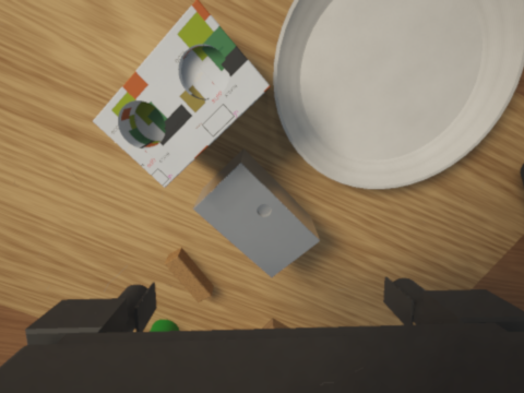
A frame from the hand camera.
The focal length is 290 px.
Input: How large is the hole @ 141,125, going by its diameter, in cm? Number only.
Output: 2.7
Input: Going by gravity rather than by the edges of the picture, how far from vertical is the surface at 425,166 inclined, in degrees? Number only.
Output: 55
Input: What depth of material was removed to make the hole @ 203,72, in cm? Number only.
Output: 0.7
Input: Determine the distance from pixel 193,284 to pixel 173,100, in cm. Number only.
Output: 18.1
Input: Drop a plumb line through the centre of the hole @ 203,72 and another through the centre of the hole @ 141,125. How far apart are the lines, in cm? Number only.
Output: 4.5
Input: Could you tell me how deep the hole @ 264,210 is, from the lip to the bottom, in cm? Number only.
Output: 0.4
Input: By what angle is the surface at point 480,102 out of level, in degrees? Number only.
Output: 32
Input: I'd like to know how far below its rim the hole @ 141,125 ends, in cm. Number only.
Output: 2.4
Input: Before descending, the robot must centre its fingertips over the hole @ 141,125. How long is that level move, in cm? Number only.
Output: 9.9
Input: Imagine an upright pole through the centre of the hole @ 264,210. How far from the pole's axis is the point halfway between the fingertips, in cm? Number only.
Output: 0.3
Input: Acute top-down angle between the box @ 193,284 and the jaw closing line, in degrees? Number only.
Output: 59
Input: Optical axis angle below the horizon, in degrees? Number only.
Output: 68
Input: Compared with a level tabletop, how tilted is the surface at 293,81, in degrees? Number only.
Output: 31
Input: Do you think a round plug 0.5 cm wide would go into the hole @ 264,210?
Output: yep
